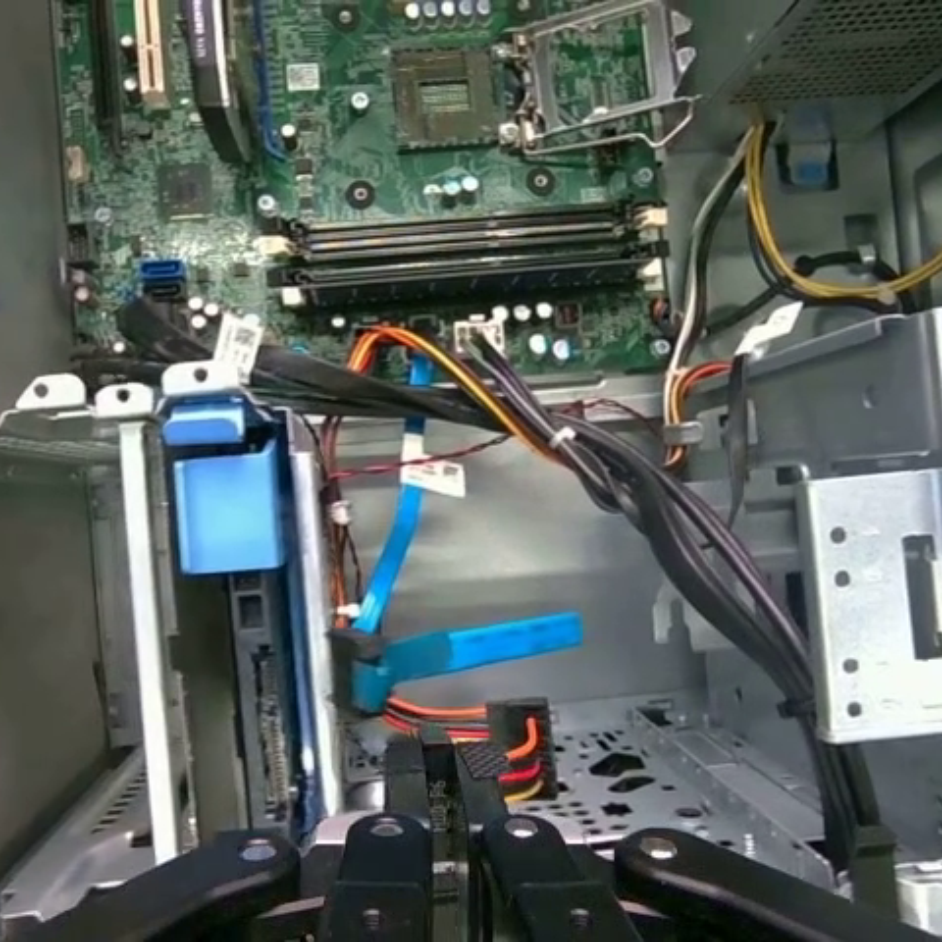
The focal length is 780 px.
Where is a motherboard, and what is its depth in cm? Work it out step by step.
Position in the image: (326, 167)
Endpoints: (67, 187), (660, 187)
Size in pixels = 660 - 67 = 593 px
Actual size ≈ 24.3 cm
Depth = focal length · actual size / size in pixels = 780 · 24.3 / 593 = 32.0 cm
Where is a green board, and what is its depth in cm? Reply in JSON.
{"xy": [148, 197], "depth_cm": 31.5}
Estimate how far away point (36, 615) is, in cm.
25.7
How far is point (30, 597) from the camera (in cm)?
25.4
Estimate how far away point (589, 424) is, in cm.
27.3
